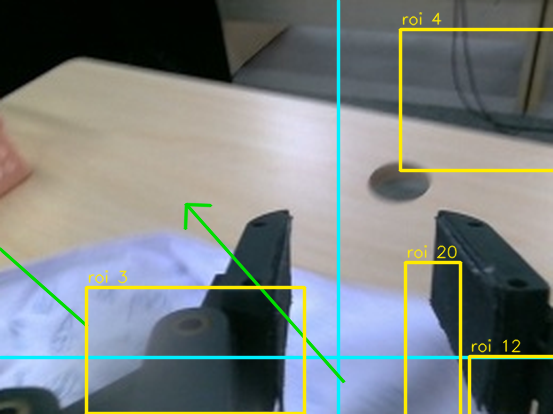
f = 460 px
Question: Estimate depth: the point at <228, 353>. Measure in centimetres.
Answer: 6.4

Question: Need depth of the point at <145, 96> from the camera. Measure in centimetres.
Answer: 57.5

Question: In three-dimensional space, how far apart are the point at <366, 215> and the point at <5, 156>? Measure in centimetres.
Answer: 35.2

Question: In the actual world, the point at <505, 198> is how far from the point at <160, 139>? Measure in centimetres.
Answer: 34.1

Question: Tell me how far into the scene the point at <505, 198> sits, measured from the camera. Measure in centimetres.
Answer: 33.4

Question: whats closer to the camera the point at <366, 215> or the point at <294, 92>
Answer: point at <366, 215>

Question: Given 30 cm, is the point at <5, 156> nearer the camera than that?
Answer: No

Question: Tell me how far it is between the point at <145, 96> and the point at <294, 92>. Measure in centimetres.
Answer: 124.0

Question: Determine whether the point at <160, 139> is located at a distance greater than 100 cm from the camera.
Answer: No

